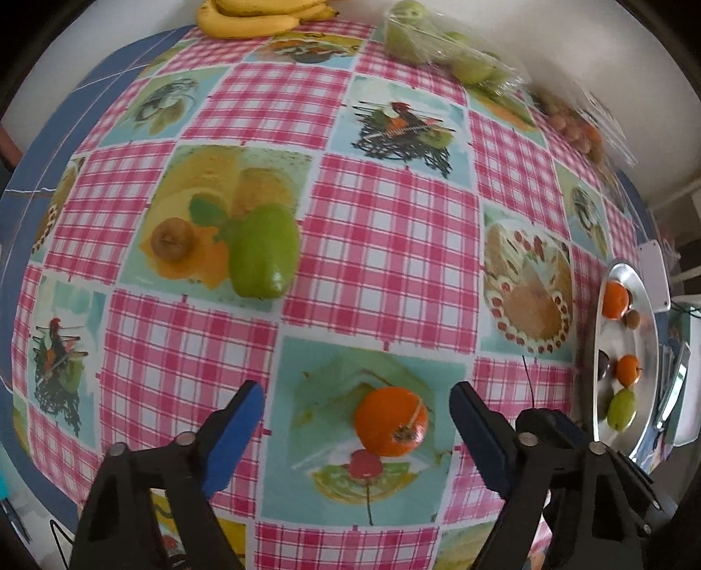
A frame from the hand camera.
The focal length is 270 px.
What's the distance to the spot at pixel [380, 402] from the camera position?
a. 12.0 centimeters
b. 18.0 centimeters
a
Is the tangerine at [391, 421] nearer to the camera than the spot at pixel [287, 292], or the other way round?
a. the tangerine at [391, 421]
b. the spot at pixel [287, 292]
a
Is the green fruit at [262, 252] set back farther from the camera than the spot at pixel [211, 199]?
a. Yes
b. No
b
depth check: the spot at pixel [445, 89] vs the spot at pixel [192, 214], which is farther
a. the spot at pixel [445, 89]
b. the spot at pixel [192, 214]
a
what is distance of the spot at pixel [133, 325] to the camera
a. 12.5 centimeters
b. 25.0 centimeters
a
What depth does the camera see the spot at pixel [289, 461] at?
a. 12.9 centimeters
b. 7.6 centimeters
a
